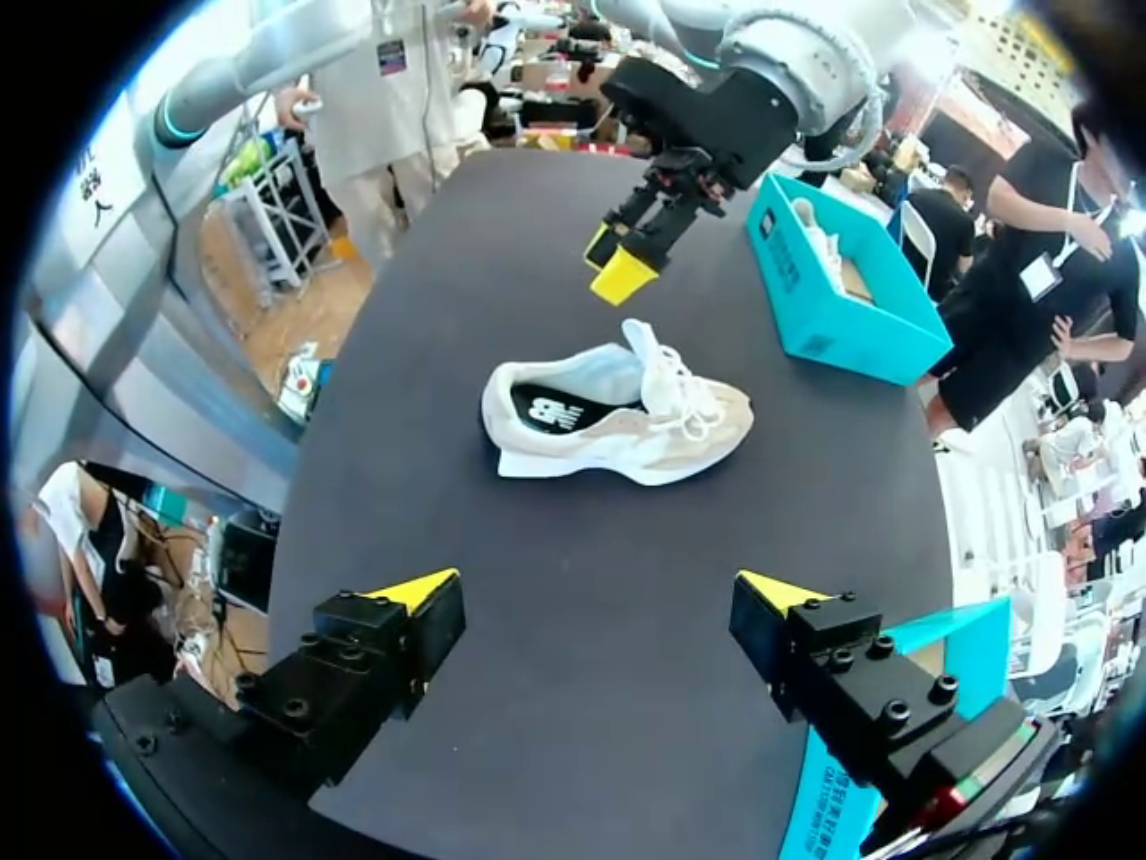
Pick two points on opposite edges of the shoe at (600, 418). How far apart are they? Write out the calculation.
Physical size ≈ 22.4 cm
Edge pixels: (500, 455), (709, 380)
Size in the image = √((709 - 500)² + (455 - 380)²) = 222 px
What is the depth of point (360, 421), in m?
0.394
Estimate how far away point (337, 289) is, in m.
1.428
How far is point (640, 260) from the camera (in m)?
0.227
